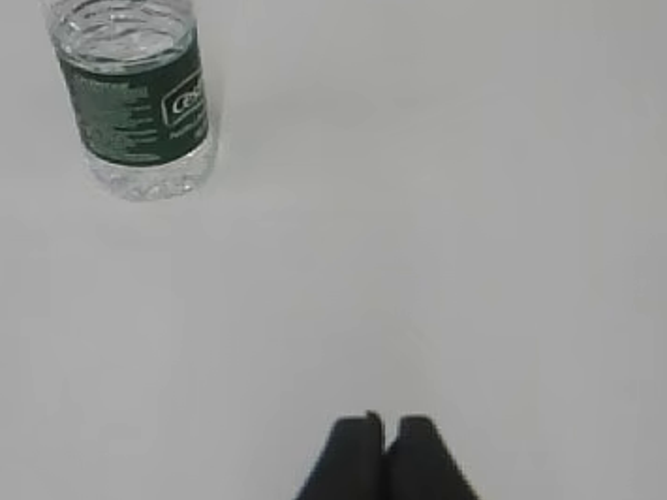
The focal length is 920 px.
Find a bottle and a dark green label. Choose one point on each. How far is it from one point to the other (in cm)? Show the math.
Bottle: at (115, 2), depth ≈ 38.0 cm
Dark green label: at (145, 119), depth ≈ 41.3 cm
Gap across the image ≈ 4.3 cm
Depth gap = 41.3 − 38.0 = 3.3 cm
Distance = √(gap across the image² + depth gap²) = √(4.3² + 3.3²) = 5.4 cm
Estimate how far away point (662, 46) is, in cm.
53.8
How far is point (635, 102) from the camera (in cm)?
50.6
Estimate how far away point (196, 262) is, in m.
0.425
